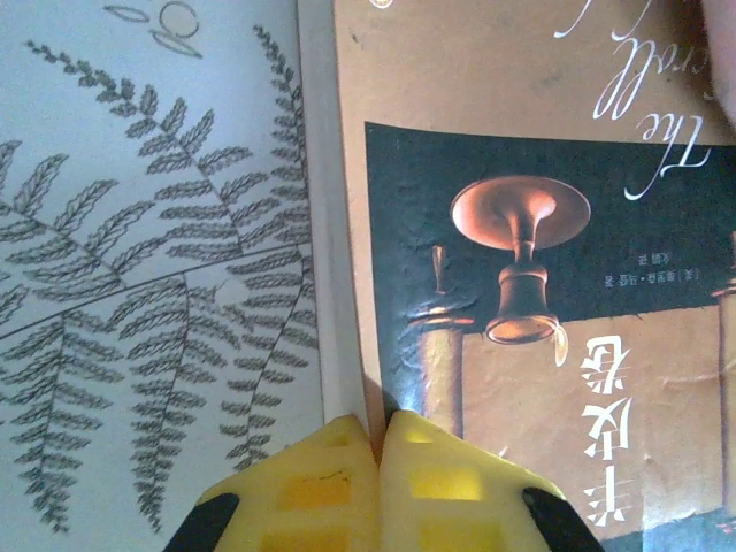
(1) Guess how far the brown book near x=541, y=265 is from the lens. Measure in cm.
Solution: approximately 10.8 centimeters
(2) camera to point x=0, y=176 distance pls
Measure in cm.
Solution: approximately 8.5 centimeters
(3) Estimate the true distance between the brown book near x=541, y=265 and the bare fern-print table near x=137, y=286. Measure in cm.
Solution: approximately 9.2 centimeters
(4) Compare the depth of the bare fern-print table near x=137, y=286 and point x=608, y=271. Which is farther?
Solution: point x=608, y=271
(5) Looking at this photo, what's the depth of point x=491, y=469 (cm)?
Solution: approximately 6.8 centimeters
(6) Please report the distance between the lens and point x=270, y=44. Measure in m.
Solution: approximately 0.099 meters
